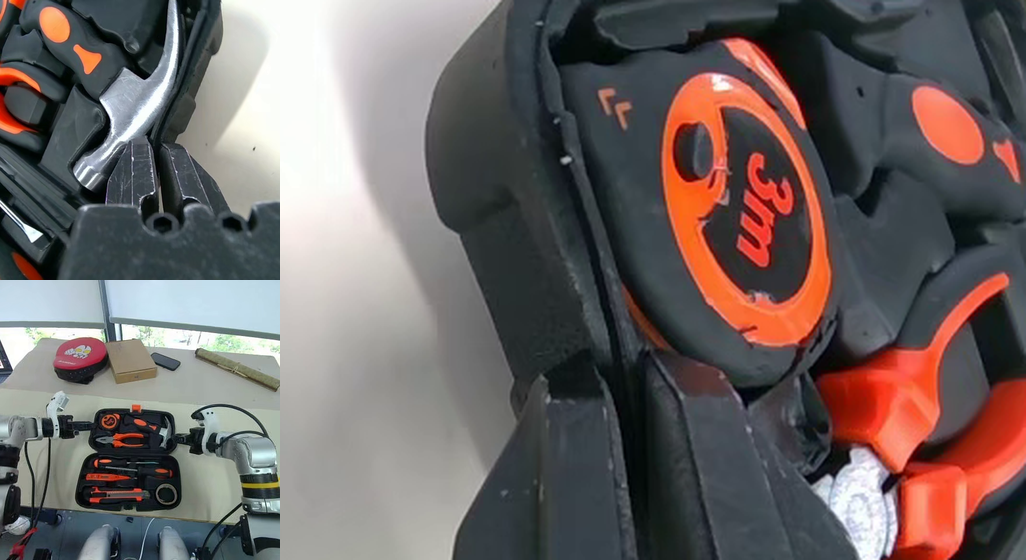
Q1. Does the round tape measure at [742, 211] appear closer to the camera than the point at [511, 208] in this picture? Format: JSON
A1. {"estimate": false}

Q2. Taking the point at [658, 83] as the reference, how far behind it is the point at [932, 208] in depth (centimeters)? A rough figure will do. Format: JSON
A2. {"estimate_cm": 6}

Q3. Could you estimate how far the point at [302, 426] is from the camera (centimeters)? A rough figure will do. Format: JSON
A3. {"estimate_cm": 10}

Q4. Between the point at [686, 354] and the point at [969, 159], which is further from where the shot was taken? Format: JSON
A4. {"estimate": "point at [969, 159]"}

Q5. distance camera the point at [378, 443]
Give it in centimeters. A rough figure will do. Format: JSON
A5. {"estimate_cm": 11}

